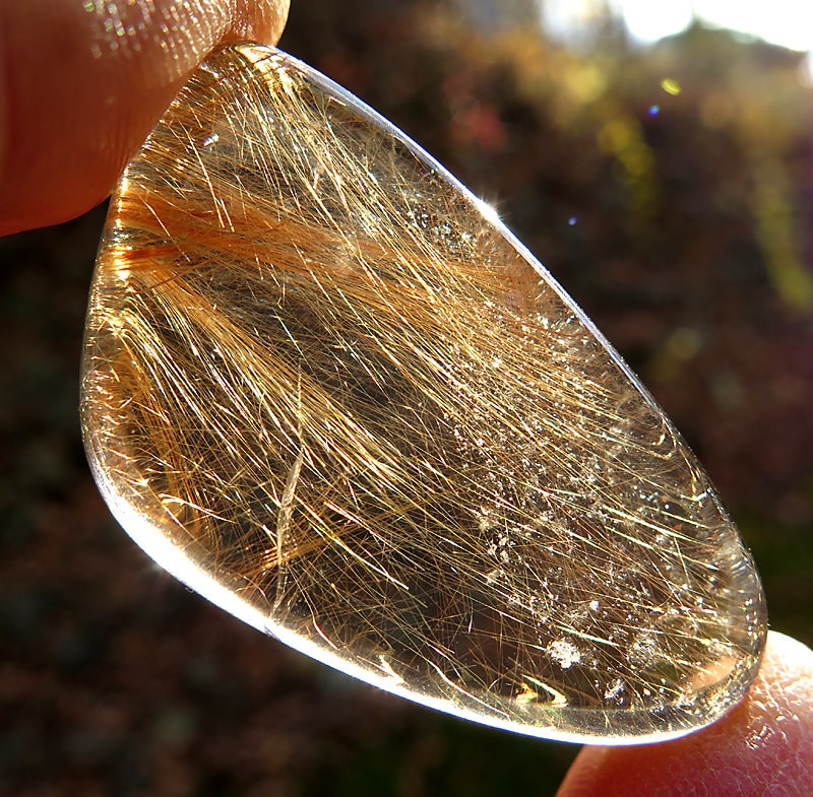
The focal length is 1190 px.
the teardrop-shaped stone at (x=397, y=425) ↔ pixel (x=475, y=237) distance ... 1.0 centimeters
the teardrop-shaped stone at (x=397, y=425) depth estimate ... 6.0 centimeters
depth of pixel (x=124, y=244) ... 6.0 centimeters
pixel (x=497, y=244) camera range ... 6.1 centimeters
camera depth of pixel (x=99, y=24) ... 5.6 centimeters
